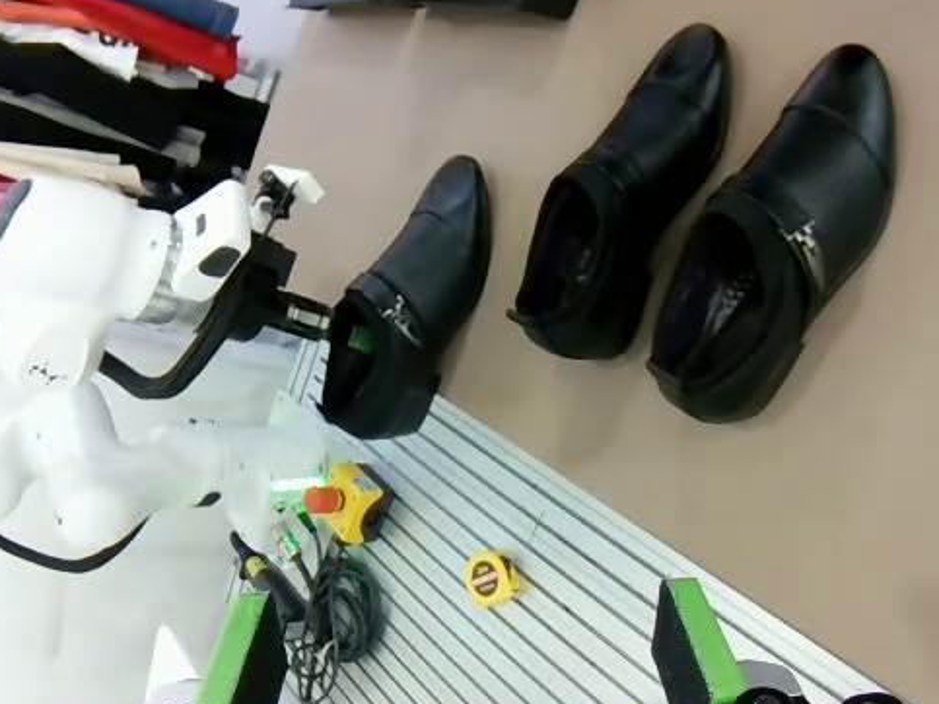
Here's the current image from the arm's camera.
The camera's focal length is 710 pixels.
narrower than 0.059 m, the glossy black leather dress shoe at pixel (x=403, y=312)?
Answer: no
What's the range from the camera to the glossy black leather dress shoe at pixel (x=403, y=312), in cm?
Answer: About 60.2 cm from the camera.
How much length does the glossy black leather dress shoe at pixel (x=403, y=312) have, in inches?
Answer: Estimated 10.7 in.
